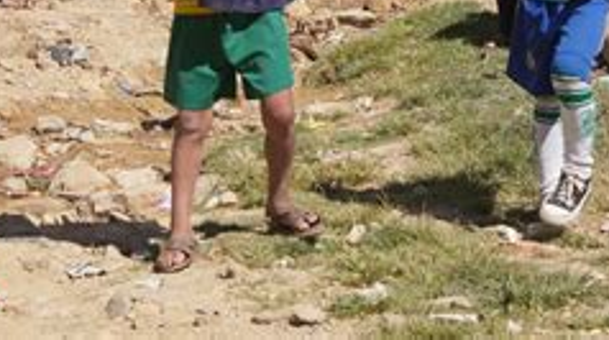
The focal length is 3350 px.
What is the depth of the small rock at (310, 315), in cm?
815.6
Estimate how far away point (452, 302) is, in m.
8.26
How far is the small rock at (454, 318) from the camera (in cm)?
800.8
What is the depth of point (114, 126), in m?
13.40
